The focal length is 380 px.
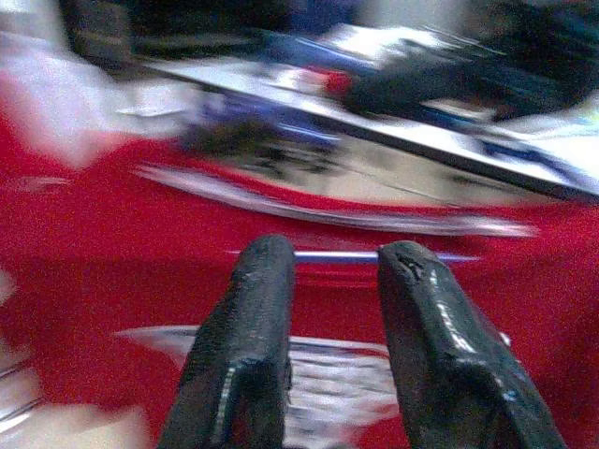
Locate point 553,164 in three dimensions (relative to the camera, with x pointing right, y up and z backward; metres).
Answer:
(0.381, 0.095, -0.573)

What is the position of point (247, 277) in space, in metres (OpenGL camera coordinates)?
(-0.011, -0.010, -0.075)

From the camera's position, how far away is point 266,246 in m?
0.084

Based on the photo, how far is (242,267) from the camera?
3.10 inches

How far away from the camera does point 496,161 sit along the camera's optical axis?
0.573 m

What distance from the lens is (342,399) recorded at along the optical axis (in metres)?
0.277

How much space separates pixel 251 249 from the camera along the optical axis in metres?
0.087

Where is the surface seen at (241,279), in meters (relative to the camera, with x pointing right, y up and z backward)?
(-0.012, -0.010, -0.074)

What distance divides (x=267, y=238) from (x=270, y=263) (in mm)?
11

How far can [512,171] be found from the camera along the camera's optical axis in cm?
55.5

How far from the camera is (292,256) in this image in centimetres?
8.7

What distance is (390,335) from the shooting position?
0.086m

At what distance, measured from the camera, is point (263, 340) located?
2.42 inches

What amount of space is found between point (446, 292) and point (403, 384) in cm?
2.1
